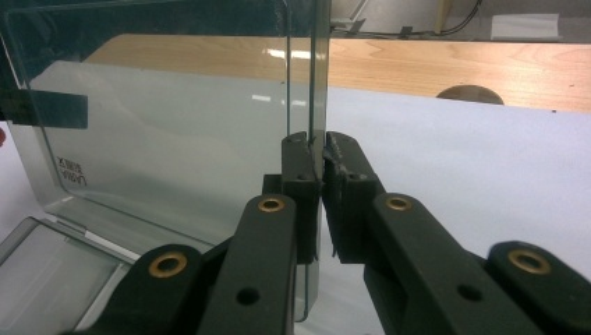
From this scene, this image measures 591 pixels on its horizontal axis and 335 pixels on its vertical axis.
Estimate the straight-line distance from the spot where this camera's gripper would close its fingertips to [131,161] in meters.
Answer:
0.12

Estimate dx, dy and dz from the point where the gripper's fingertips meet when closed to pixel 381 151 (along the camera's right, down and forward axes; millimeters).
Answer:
(51, -17, 97)

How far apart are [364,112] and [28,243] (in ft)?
0.80

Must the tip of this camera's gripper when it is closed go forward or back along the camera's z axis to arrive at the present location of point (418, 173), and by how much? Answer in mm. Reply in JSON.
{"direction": "forward", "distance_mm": 80}

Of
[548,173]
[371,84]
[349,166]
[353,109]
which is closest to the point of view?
[349,166]

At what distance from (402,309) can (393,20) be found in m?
1.73

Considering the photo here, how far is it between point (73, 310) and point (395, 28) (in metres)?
1.64

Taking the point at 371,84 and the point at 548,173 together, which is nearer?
the point at 548,173

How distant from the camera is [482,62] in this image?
0.863 ft

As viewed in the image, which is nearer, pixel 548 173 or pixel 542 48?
pixel 548 173

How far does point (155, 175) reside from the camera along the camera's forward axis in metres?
0.17

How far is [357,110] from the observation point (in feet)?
0.78

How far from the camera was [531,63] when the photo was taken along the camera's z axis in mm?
248

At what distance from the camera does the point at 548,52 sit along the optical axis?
251mm

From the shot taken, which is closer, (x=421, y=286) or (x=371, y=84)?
(x=421, y=286)

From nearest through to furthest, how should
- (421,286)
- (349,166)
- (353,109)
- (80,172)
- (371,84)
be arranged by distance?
1. (421,286)
2. (349,166)
3. (80,172)
4. (353,109)
5. (371,84)

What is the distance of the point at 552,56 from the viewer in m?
0.25

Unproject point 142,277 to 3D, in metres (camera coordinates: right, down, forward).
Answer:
(-0.028, 0.020, 0.056)

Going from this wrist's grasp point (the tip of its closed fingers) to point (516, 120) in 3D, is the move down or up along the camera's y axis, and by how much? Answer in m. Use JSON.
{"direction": "up", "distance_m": 0.037}

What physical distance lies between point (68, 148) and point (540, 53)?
362 millimetres

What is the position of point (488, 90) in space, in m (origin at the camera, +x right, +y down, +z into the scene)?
(0.157, -0.063, 0.244)

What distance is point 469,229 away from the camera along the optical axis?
0.538 feet

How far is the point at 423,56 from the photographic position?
0.941 ft

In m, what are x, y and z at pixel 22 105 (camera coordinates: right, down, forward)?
(-0.168, -0.038, 0.185)

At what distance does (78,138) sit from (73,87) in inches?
1.27

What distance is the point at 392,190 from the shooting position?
7.50 inches

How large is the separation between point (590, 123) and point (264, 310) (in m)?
0.23
